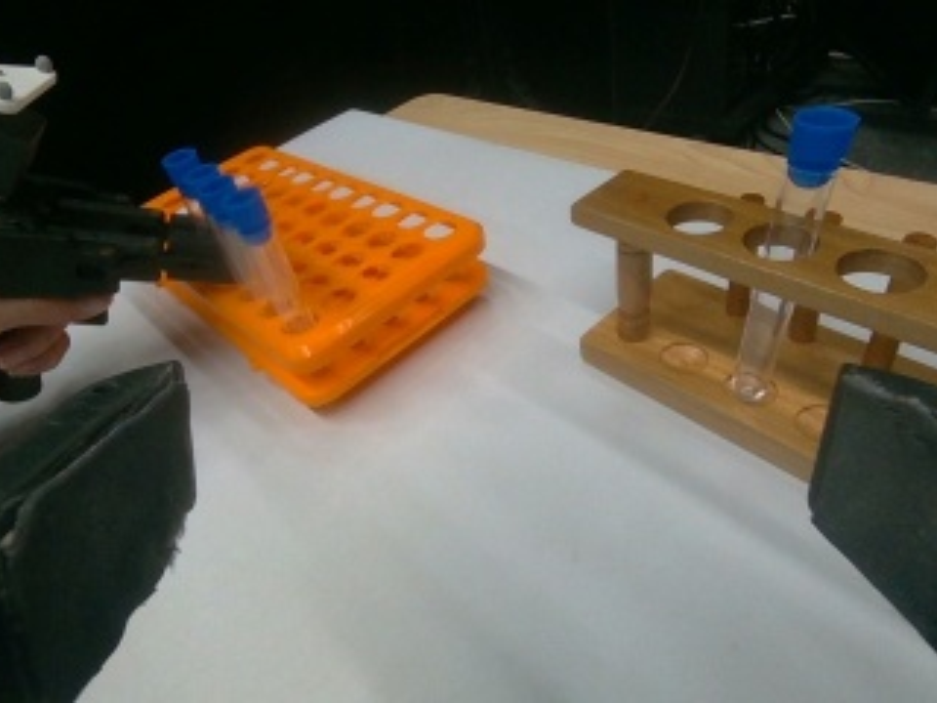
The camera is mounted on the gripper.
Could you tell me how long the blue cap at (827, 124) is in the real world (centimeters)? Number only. 2.2
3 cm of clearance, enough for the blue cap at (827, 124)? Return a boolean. true
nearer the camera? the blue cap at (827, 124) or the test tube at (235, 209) blue cap
